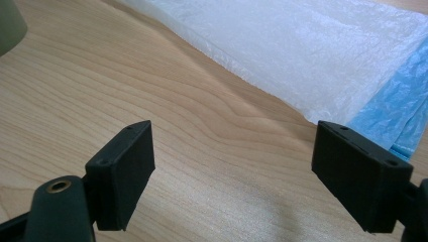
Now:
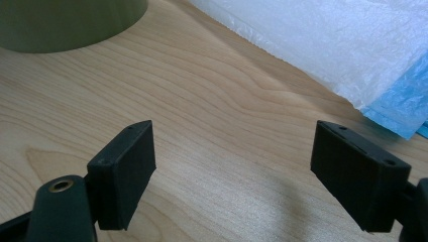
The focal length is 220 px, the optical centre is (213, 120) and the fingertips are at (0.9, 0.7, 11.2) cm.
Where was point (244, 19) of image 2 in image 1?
[220, 46]
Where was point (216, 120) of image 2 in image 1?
[192, 150]
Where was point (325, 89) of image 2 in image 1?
[299, 114]
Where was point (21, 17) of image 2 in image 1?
out of view
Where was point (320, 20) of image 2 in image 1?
[296, 43]
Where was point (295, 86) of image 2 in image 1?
[270, 111]
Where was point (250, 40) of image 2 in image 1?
[226, 67]
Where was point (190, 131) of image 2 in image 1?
[165, 163]
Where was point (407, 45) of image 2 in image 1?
[377, 68]
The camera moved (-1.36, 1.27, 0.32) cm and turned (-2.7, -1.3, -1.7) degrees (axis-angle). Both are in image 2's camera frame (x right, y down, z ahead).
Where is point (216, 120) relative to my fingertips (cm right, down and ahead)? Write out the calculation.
Match in image 1: (192, 150)
Lens distortion: small
Corrected for the turn = (192, 150) rotated by (2.7, 1.3, 1.7) degrees = (196, 139)
Disparity in x = 196 − 216 = -20 px
Pixels from centre = 196 − 213 = -17 px
Depth = (focal length × move right − pixels from centre × move ahead) / disparity = (220 × (-1.36) − (-17) × 0.32) / (-20) = (-299.2 − (-5.44)) / (-20) = -293.76 / (-20) = 14.7 cm
Right of the camera = (x − centre x) × depth / focal length = (216 − 213) × 14.7 / 220 = 0.2 cm
Down from the camera = (y − centre y) × depth / focal length = (120 − 120) × 14.7 / 220 = 0.0 cm
Offset = (right, down, depth) − fingertips = (0.2, 0.0, 14.7) − (0.9, 0.7, 11.2) = (-0.7, -0.7, 3.5) cm
Would closing now pinch that exact spot? no
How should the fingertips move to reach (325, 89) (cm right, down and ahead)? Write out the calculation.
Match in image 1: (299, 114)
Lens distortion: small
Corrected for the turn = (299, 114) rotated by (2.7, 1.3, 1.7) degrees = (305, 106)
Disparity in x = 305 − 325 = -20 px
Pixels from centre = 305 − 213 = 92 px
Depth = (focal length × move right − pixels from centre × move ahead) / disparity = (220 × (-1.36) − 92 × 0.32) / (-20) = (-299.2 − 29.44) / (-20) = -328.64 / (-20) = 16.4 cm
Right of the camera = (x − centre x) × depth / focal length = (325 − 213) × 16.4 / 220 = 8.3 cm
Down from the camera = (y − centre y) × depth / focal length = (89 − 120) × 16.4 / 220 = -2.3 cm
Offset = (right, down, depth) − fingertips = (8.3, -2.3, 16.4) − (0.9, 0.7, 11.2) = (7.4, -3.0, 5.2) cm
Would closing now pinch that exact spot? no
